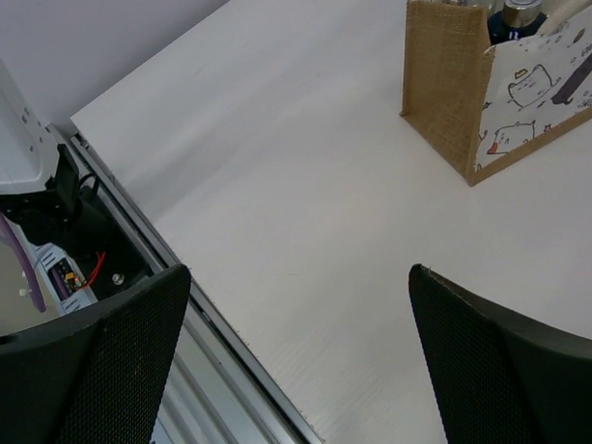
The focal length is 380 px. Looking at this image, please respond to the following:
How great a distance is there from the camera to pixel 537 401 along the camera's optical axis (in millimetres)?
66

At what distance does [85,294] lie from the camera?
46.3 centimetres

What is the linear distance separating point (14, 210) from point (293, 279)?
292 mm

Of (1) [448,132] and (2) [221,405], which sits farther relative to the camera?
(1) [448,132]

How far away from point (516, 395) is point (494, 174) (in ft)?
1.27

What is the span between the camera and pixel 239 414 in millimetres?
349

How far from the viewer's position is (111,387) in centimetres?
9.1

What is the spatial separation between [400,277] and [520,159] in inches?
7.49

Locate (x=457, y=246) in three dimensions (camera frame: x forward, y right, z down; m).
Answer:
(0.378, 0.164, 0.025)

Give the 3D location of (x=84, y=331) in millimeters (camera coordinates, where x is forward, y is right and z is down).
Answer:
(83, -47, 24)

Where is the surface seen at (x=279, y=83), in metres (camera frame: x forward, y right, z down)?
(0.575, -0.025, -0.210)

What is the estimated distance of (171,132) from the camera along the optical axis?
1.914 ft

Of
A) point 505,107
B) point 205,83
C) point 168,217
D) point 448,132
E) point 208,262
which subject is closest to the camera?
point 505,107

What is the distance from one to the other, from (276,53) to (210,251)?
0.36 m

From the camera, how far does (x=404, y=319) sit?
356 millimetres

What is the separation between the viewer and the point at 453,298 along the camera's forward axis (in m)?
0.10

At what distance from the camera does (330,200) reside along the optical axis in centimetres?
44.6

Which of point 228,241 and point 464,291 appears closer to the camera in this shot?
point 464,291

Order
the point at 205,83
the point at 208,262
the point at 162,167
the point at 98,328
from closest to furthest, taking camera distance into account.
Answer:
the point at 98,328 → the point at 208,262 → the point at 162,167 → the point at 205,83

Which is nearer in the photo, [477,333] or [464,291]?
[477,333]

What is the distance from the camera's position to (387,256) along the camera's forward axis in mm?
392

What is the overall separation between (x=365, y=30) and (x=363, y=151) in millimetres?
242

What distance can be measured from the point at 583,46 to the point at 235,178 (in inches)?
15.27
